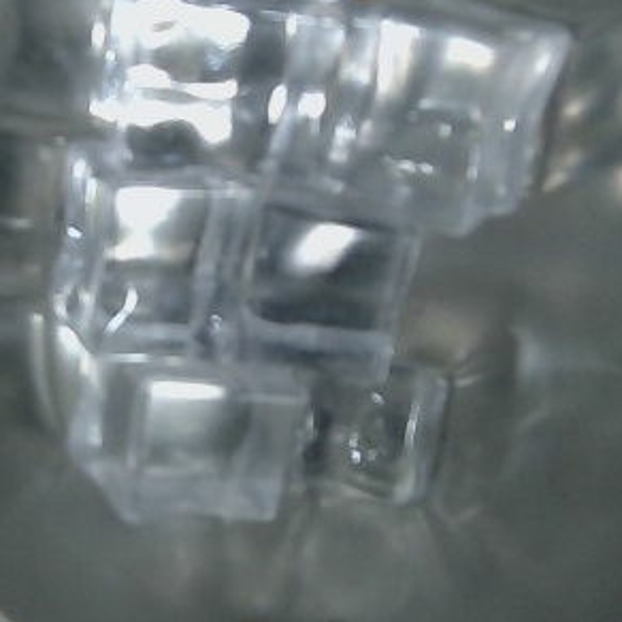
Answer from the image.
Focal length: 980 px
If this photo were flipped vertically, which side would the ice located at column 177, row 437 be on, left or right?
left

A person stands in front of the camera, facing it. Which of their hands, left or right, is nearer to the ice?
right

